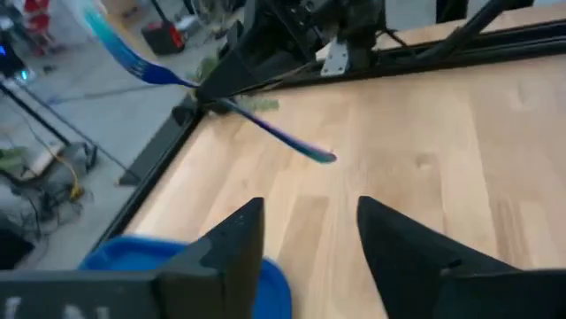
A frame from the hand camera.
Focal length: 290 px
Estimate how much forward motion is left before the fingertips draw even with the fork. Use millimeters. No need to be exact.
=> around 97 millimeters
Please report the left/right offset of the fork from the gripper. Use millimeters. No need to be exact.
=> left: 100 millimeters
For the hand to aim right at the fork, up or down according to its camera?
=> up
